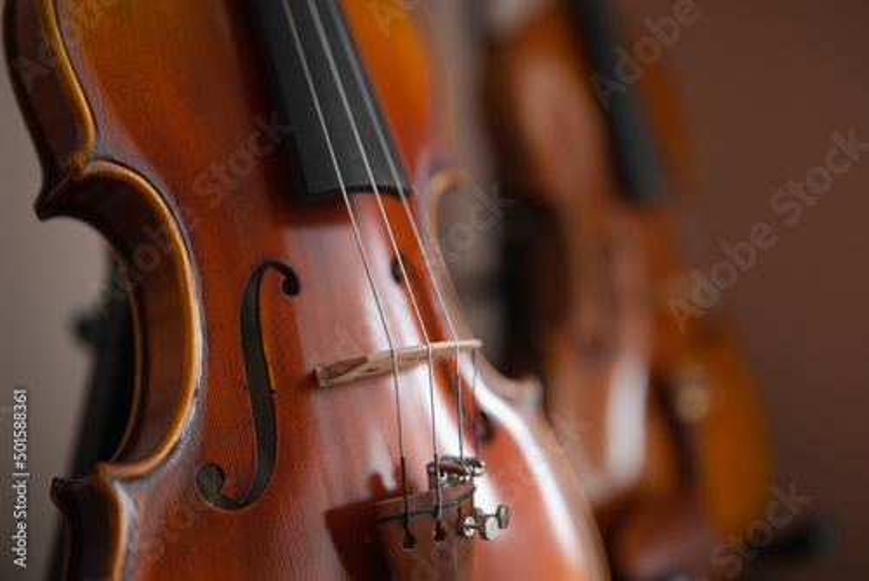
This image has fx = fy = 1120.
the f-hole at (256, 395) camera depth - 265 mm
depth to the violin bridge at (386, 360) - 272 mm
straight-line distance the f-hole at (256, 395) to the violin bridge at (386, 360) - 32 mm
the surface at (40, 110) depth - 278 mm
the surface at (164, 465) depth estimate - 246 mm
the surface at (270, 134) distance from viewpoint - 295 mm
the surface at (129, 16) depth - 281 mm
